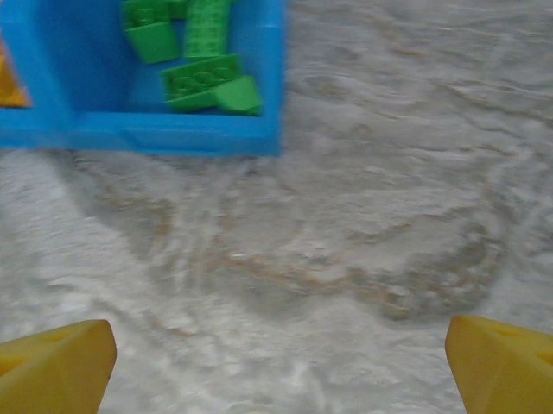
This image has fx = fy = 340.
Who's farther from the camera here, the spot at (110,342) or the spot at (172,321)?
The spot at (172,321)
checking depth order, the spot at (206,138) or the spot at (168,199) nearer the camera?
The spot at (206,138)
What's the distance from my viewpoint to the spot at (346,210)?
Roughly 26.1 centimeters
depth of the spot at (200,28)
Roughly 28.8 centimeters
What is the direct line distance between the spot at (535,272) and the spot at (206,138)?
Roughly 25.5 centimeters
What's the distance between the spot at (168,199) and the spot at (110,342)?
Roughly 18.7 centimeters
